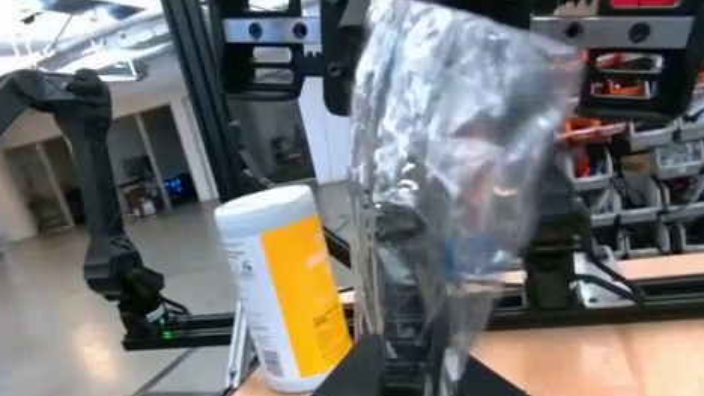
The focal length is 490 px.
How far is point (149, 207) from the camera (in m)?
4.962
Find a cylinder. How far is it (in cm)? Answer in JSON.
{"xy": [270, 225], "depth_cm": 47.8}
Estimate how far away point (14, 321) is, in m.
4.166
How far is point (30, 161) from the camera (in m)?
4.569
